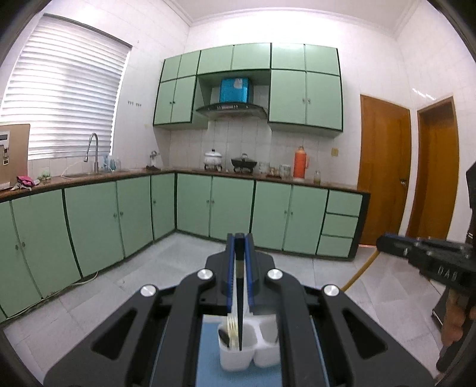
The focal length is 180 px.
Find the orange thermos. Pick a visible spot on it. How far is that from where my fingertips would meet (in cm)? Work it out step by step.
Where the fingertips would meet: at (239, 243), depth ≈ 13.1 cm
Orange thermos: at (300, 164), depth ≈ 168.5 cm
Ahead = object depth - fingertip depth = 168.5 - 13.1 = 155.4 cm
Right of the fingertips ≈ 59.3 cm
Down from the fingertips ≈ -33.8 cm
Total distance = √(ahead² + right² + down²) = √(155.4² + 59.3² + (-33.8)²) = 169.7 cm
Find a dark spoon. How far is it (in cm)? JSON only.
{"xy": [223, 338], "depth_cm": 25.9}
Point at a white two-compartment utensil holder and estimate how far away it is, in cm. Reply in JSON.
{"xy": [250, 348], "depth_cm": 23.6}
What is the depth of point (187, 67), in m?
1.87
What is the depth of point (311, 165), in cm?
209.9
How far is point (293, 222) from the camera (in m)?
1.73
